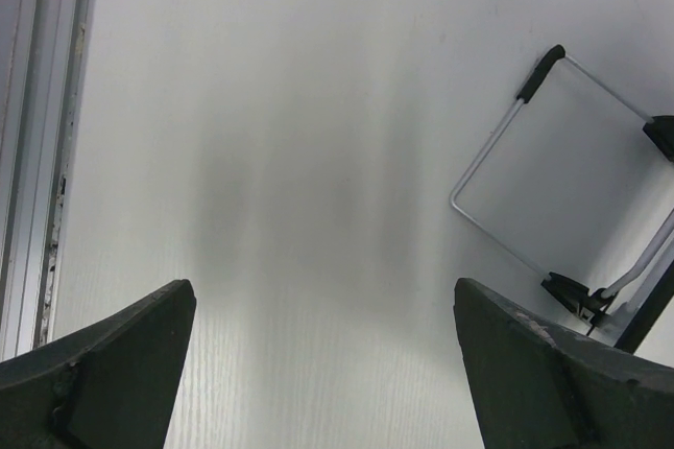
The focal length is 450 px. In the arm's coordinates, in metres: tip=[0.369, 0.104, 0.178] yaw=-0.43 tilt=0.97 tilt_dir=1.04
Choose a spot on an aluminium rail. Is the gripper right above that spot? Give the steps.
Aluminium rail: pixel (38, 168)
Where the gripper would land: (290, 277)
Error right in the image ≈ -0.168 m
Error up in the image ≈ 0.073 m
Image right, in the arm's axes = (cos(yaw), sin(yaw)) = (cos(-0.43), sin(-0.43)) = (0.909, -0.417)
Image up, in the arm's axes = (-sin(yaw), cos(yaw)) = (0.417, 0.909)
Move = error right × image right + error up × image up = -0.168 × (0.909, -0.417) + 0.073 × (0.417, 0.909) = (-0.122, 0.136) m
Goal = tip + move = (0.369, 0.104) + (-0.122, 0.136) = (0.247, 0.240) m
Length of the move = √((-0.122)² + 0.136²) = 0.183 m
Lined up (within 0.02 m)? 0.183 ≥ 0.02, so no
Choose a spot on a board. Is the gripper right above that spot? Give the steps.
Board: pixel (322, 299)
Where the gripper would land: (290, 277)
Error right in the image ≈ 0.022 m
Error up in the image ≈ -0.015 m
Image right, in the arm's axes = (cos(yaw), sin(yaw)) = (cos(-0.43), sin(-0.43)) = (0.909, -0.417)
Image up, in the arm's axes = (-sin(yaw), cos(yaw)) = (0.417, 0.909)
Move = error right × image right + error up × image up = 0.022 × (0.909, -0.417) + (-0.015) × (0.417, 0.909) = (0.014, -0.023) m
Goal = tip + move = (0.369, 0.104) + (0.014, -0.023) = (0.383, 0.081) m
Length of the move = √(0.014² + (-0.023)²) = 0.027 m
Lined up (within 0.02 m)? 0.027 ≥ 0.02, so no
